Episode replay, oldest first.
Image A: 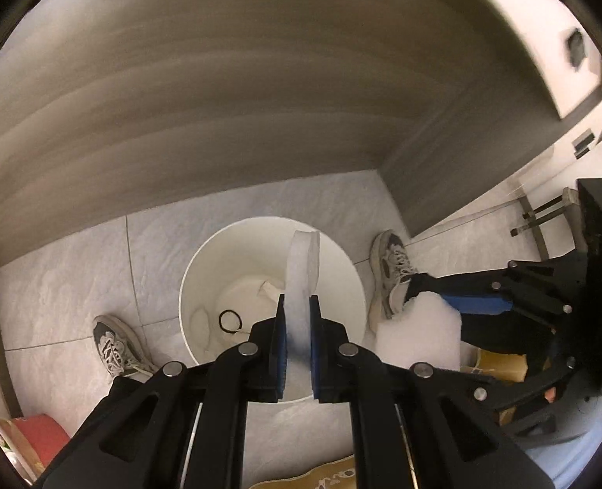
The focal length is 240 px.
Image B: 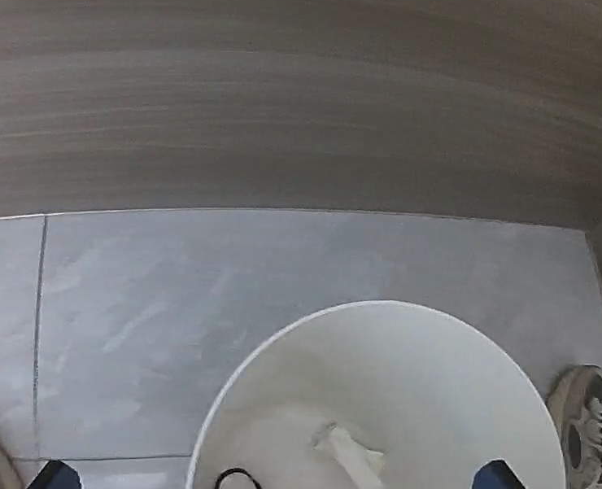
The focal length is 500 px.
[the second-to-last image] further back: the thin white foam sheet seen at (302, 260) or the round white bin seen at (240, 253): the round white bin
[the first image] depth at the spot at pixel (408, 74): 36.7 centimeters
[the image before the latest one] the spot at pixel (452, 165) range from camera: 50.4 centimeters
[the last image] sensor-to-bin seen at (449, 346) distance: 31.5 centimeters
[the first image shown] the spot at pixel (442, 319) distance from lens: 14.2 centimeters
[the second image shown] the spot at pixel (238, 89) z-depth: 41.3 centimeters
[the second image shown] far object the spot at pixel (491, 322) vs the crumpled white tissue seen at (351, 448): the spot at pixel (491, 322)
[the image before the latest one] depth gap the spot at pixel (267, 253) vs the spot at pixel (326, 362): 34.3 centimeters
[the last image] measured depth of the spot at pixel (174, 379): 50.3 centimeters
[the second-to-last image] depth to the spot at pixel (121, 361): 31.4 centimeters
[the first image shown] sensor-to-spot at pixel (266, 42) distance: 24.7 centimeters
